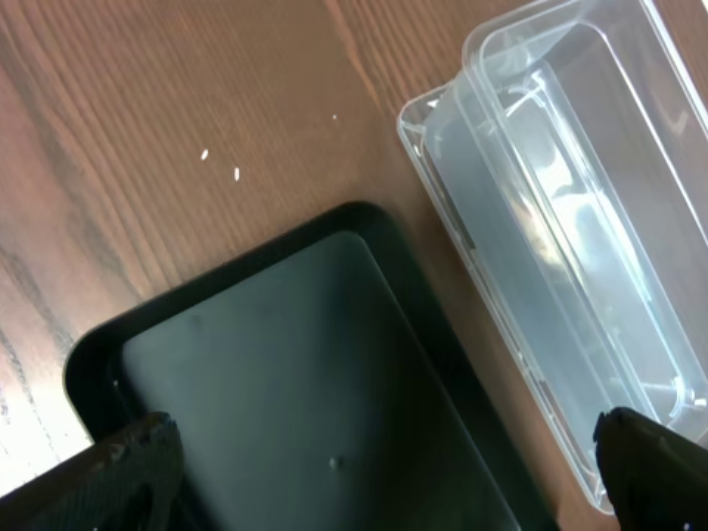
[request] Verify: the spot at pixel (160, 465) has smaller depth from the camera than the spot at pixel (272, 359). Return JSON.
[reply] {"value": true}
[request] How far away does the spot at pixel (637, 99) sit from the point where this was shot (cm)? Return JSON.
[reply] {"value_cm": 29.5}
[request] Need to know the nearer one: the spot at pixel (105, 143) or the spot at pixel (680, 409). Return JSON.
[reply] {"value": "spot at pixel (105, 143)"}
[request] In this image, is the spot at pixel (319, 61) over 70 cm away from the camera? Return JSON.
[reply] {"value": false}
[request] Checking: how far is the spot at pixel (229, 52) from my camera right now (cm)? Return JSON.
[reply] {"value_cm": 31.1}
